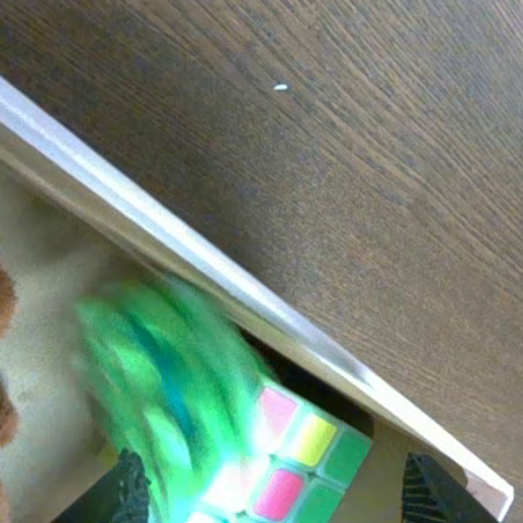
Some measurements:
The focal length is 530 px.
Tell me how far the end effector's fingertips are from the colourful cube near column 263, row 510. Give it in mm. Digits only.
67

